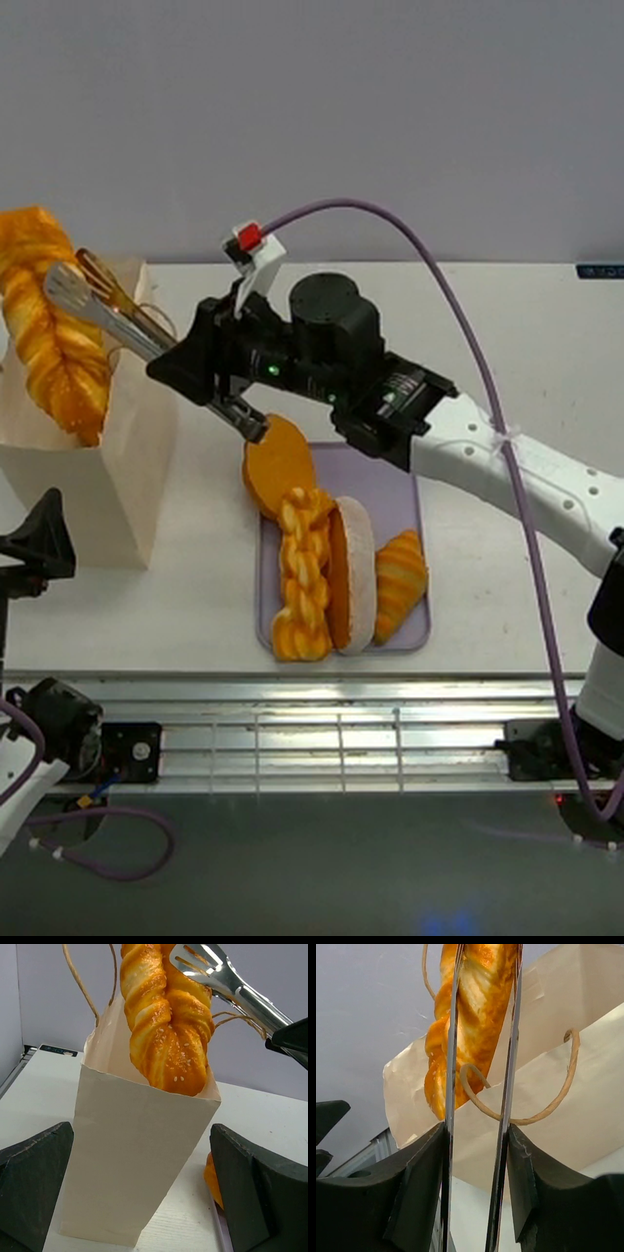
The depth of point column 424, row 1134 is 4.9 inches.
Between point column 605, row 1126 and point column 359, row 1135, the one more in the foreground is point column 605, row 1126.
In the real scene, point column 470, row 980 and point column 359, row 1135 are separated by 24.8 inches, point to point.
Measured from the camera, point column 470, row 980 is 6.8 inches away.
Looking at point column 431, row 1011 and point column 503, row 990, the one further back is point column 431, row 1011.
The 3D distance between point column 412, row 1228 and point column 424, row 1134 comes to 2.0 inches.
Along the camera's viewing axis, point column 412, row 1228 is 3.2 inches out.
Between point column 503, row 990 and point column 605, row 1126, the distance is 9.3 inches.
